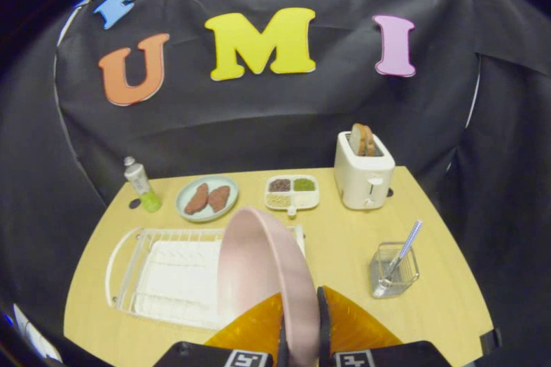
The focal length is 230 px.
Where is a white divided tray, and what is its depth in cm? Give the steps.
Pixel: (292, 192)
Opposite edges: (264, 195), (319, 195)
Span in pixels = 319 - 264 = 55 px
Real span ≈ 16.7 cm
Depth = focal length * real span / span in pixels = 230 * 16.7 / 55 = 69.8 cm
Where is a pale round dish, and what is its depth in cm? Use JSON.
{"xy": [207, 198], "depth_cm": 66.5}
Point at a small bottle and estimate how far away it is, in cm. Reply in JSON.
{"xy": [141, 183], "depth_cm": 53.0}
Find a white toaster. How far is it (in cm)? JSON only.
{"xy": [364, 169], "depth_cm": 54.2}
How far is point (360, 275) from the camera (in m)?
0.48
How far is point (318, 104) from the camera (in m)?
0.70
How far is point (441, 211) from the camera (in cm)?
105.7
